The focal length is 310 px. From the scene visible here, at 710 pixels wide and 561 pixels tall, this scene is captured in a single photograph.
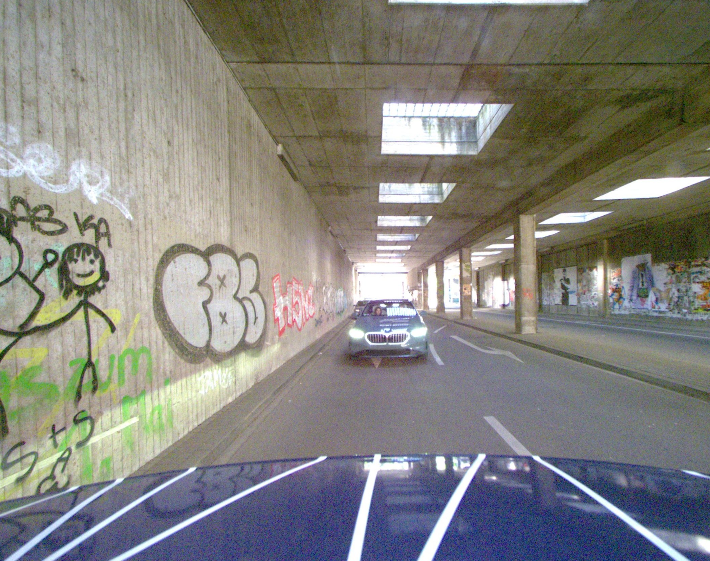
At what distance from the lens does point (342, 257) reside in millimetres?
20582

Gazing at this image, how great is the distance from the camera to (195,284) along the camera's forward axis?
3.83 meters

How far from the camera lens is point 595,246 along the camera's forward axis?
1772 cm

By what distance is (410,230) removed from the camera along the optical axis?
15.0m

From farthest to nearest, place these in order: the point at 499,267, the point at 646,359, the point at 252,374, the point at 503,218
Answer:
the point at 499,267
the point at 503,218
the point at 646,359
the point at 252,374

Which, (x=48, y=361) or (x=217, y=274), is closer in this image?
(x=48, y=361)

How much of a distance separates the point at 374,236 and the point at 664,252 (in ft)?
45.0

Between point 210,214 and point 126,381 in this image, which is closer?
point 126,381

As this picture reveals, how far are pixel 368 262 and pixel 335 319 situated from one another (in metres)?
14.9

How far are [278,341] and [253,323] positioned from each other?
135 cm

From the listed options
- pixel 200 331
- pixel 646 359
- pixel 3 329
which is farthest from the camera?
pixel 646 359

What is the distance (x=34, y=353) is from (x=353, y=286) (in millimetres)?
29034

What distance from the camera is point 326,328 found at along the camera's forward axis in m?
13.2

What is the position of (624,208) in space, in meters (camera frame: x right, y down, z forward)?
(10.56, -2.81, 11.43)

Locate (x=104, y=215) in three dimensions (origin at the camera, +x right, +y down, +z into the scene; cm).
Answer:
(-199, -51, 268)

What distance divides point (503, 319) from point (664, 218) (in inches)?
369

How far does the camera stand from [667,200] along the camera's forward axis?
10512 millimetres

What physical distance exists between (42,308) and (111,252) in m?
0.70

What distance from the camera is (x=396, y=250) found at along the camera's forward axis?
22383mm

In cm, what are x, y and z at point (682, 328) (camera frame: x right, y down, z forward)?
(1350, 197, 1155)

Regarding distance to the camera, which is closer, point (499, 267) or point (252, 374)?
point (252, 374)

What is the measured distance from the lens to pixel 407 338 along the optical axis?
268 inches

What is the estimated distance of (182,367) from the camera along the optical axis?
3.46m
